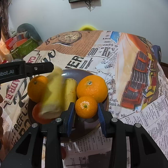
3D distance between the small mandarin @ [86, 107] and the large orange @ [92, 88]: 4.7 centimeters.
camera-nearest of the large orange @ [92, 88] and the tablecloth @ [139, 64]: The large orange.
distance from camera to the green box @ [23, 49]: 96.0 centimeters.
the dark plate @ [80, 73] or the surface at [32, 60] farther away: The surface at [32, 60].
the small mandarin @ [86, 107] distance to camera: 10.3 centimeters.
